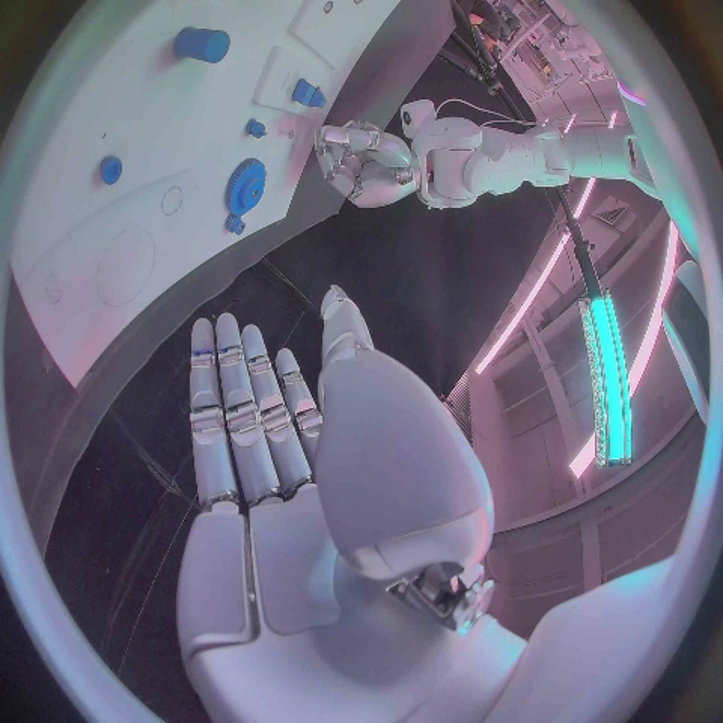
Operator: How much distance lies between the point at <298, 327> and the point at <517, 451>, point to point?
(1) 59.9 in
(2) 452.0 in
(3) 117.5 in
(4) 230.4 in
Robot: (3)
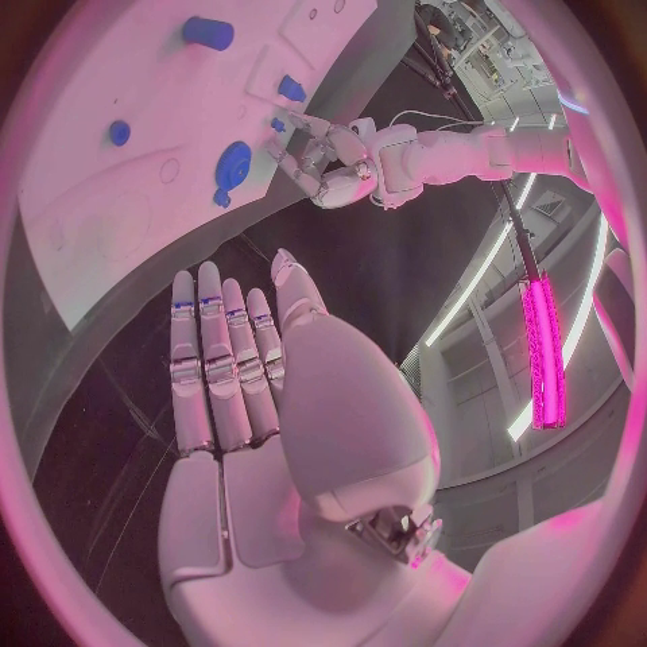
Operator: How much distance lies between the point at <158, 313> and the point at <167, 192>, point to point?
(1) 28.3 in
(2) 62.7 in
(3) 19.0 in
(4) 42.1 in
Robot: (1)
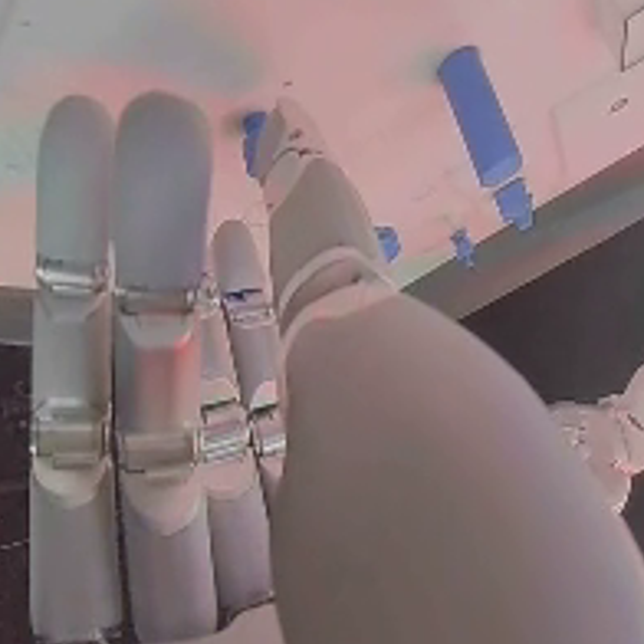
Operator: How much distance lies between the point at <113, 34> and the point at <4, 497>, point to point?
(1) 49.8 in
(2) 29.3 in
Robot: (2)
